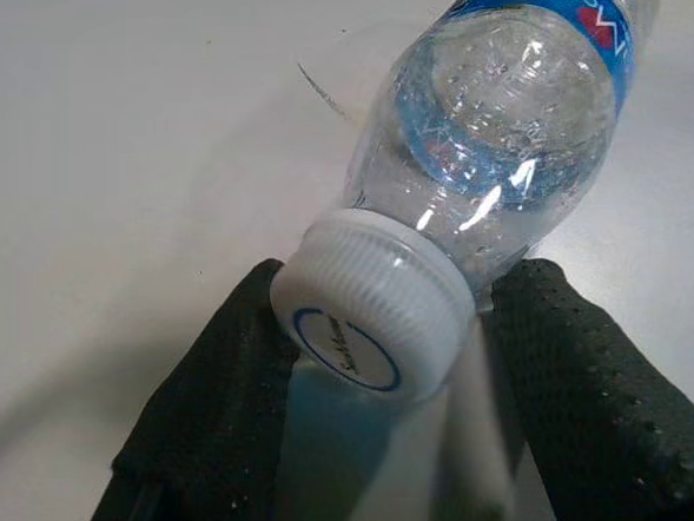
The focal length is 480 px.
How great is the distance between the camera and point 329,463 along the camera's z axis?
0.090 meters

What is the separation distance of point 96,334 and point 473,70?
94 mm

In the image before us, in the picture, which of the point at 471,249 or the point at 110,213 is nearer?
the point at 471,249

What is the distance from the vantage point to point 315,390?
9.8 cm

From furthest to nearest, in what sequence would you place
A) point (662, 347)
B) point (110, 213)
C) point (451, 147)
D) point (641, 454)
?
point (110, 213), point (662, 347), point (451, 147), point (641, 454)

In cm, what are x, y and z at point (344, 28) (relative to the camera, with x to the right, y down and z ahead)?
(-0.1, -8.8, 17.8)

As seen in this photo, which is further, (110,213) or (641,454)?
(110,213)

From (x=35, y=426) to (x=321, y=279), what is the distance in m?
0.071

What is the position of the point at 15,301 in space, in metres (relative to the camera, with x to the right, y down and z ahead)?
(-0.075, 0.009, 0.109)

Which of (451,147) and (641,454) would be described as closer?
(641,454)

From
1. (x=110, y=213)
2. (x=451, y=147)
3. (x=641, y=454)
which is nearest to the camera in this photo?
(x=641, y=454)

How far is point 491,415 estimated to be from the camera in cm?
9.6

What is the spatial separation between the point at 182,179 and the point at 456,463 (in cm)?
9.7

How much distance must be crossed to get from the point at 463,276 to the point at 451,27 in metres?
0.052

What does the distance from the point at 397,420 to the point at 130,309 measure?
0.064 metres

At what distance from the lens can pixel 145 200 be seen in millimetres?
124

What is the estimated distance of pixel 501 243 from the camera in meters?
0.080

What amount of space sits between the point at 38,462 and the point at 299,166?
8.8cm

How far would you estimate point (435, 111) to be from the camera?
8.0cm

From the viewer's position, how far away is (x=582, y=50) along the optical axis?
89 millimetres

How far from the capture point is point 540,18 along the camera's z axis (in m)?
0.089

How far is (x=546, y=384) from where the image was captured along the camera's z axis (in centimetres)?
7.3

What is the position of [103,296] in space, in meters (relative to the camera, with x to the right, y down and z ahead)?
(-0.056, 0.008, 0.109)
